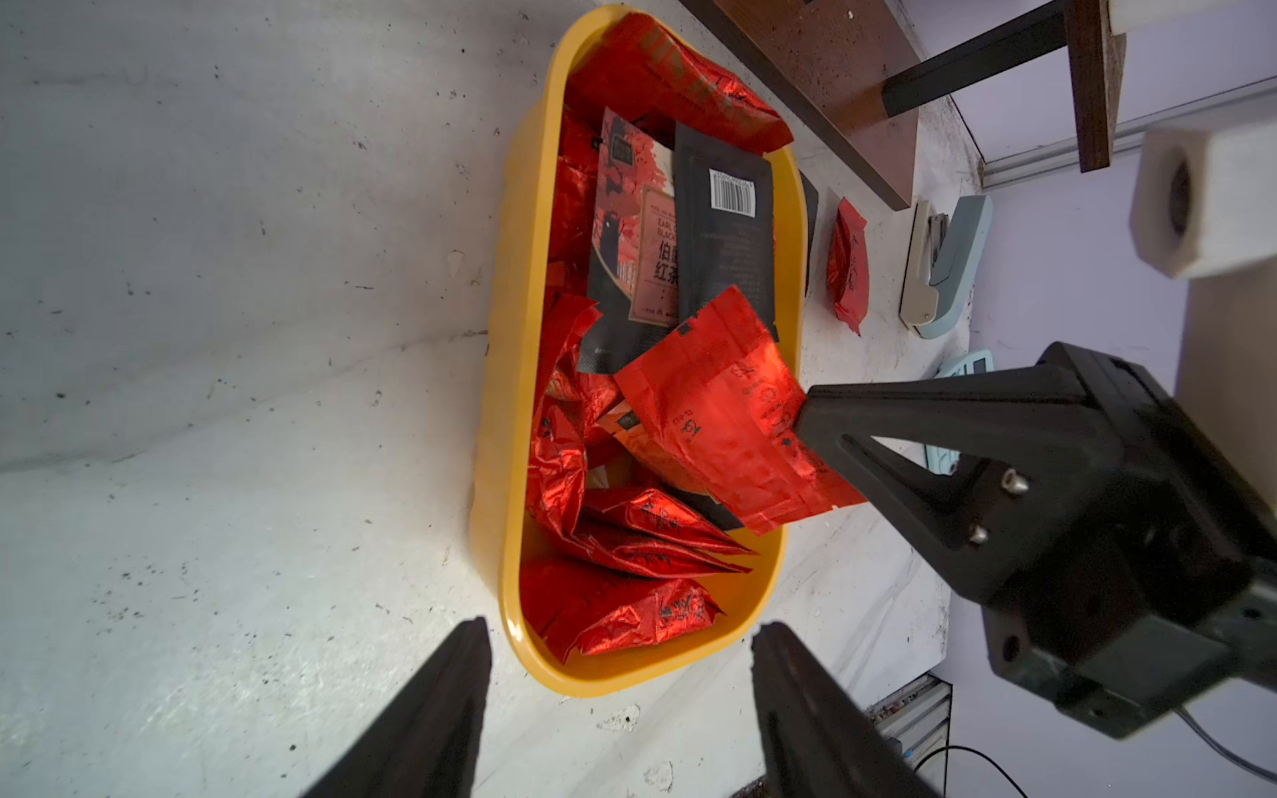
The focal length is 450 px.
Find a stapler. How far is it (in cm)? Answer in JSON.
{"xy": [946, 245], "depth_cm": 49.3}
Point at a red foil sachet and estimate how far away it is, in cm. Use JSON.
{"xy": [711, 389], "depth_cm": 16.5}
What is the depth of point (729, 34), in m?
0.293
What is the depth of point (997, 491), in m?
0.141
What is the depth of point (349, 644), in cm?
17.1
